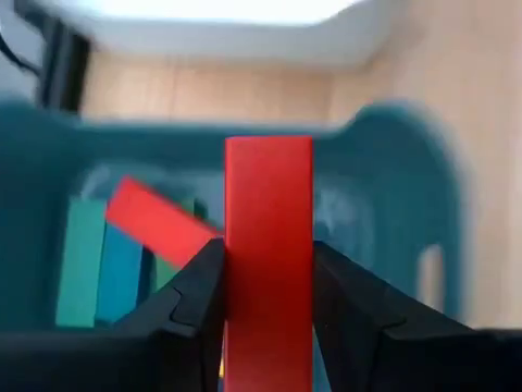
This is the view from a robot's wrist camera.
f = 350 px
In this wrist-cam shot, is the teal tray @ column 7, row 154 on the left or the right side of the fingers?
left

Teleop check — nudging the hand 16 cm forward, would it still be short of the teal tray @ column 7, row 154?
no

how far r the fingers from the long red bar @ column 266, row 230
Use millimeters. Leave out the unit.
21

